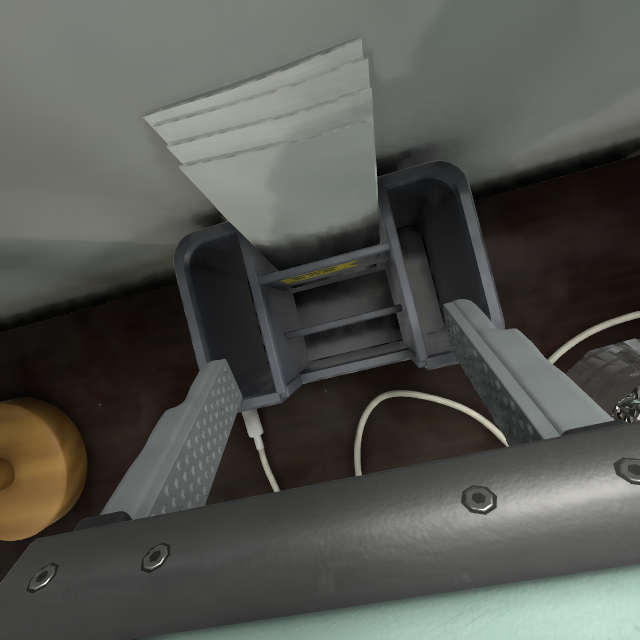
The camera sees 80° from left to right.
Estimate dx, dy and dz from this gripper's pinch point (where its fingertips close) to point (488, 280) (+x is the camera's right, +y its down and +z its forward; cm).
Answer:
(6.6, -3.0, 1.2)

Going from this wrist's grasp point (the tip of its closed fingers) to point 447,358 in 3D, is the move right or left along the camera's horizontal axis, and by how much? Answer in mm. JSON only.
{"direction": "right", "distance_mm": 49}

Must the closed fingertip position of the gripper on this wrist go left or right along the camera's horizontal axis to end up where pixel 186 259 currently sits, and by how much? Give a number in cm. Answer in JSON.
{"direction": "left", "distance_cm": 7.1}

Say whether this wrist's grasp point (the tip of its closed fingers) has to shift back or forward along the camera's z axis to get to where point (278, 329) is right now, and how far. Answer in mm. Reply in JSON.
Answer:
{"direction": "forward", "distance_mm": 45}

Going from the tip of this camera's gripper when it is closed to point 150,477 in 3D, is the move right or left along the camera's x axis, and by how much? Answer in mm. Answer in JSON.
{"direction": "left", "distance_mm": 50}

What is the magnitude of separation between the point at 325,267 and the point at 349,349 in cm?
9.3

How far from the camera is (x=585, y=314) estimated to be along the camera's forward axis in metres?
0.240

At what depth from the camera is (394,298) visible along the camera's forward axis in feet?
0.771

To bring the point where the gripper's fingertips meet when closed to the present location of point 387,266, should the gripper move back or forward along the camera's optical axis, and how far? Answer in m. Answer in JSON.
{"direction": "forward", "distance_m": 0.075}

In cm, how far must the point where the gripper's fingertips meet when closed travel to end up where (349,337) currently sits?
10.5

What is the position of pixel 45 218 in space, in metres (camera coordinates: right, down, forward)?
(-0.109, -0.040, 0.151)

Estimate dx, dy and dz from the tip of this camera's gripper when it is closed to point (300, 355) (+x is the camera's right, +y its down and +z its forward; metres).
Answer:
(-0.019, 0.009, 0.083)

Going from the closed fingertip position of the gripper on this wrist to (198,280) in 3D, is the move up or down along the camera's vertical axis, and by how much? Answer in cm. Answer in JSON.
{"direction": "up", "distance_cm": 3.3}

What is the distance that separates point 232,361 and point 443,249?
0.133 m

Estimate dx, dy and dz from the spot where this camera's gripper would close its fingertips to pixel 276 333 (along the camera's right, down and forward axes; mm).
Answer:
(-29, -6, 39)

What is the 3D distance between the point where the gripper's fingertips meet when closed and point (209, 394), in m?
0.051

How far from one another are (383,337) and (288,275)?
0.328 feet

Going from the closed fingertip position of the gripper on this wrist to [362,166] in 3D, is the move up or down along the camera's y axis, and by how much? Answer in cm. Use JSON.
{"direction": "up", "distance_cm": 6.9}

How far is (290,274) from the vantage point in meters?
0.177

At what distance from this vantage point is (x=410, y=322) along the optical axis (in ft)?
0.554
